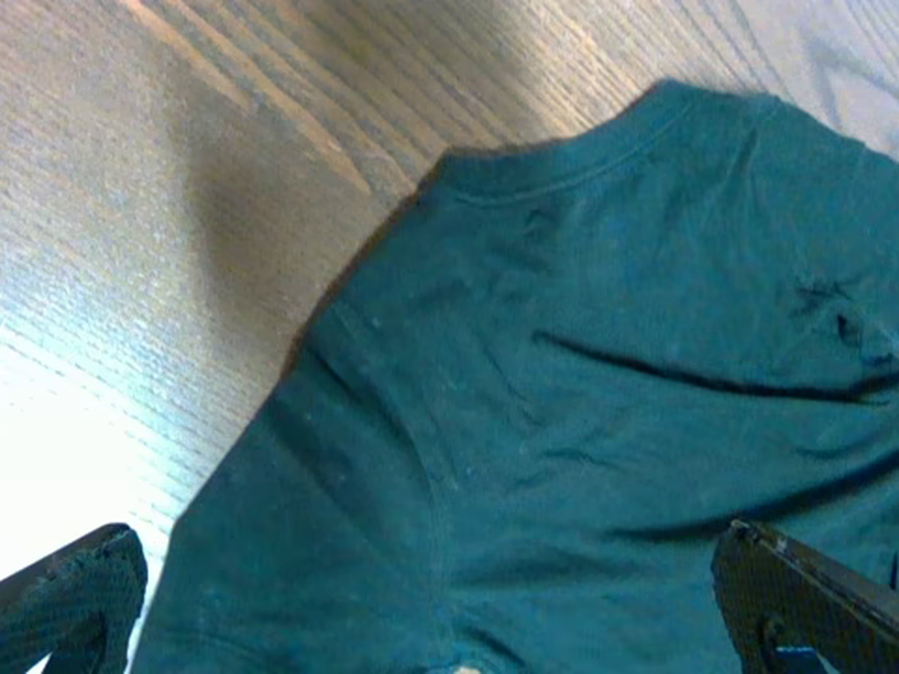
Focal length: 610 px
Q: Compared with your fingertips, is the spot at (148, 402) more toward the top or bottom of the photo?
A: top
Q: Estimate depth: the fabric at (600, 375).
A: 13.0 inches
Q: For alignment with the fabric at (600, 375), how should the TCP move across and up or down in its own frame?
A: 3.6 inches right, 3.6 inches down
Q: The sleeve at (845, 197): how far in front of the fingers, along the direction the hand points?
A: 13.4 inches
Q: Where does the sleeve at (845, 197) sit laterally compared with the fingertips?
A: 11.1 inches right
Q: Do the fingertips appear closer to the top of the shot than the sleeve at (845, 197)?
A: no
